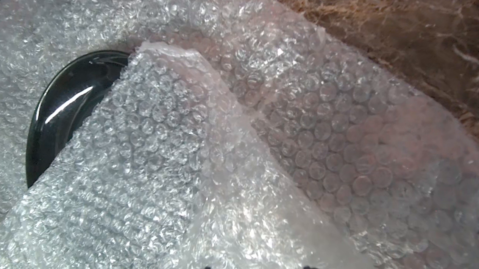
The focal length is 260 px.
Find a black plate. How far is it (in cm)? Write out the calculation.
Pixel: (80, 84)
Opposite edges: (25, 155), (107, 50)
Span in the image = √((107 − 25)² + (155 − 50)²) = 133 px
Real span ≈ 9.6 cm
Depth = focal length × real span / span in the image = 260 × 9.6 / 133 = 18.8 cm
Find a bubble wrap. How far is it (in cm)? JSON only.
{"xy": [290, 162], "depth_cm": 15.8}
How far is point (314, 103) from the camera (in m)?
0.155
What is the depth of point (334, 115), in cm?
15.2
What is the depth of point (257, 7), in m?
0.164
